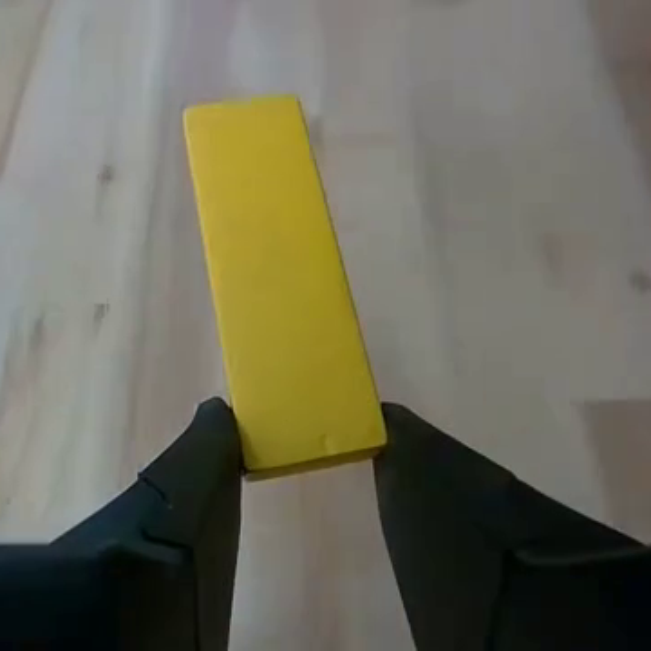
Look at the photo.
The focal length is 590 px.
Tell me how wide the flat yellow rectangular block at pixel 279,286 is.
2.5 centimeters
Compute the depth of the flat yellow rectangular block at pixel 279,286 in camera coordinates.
10.6 centimeters
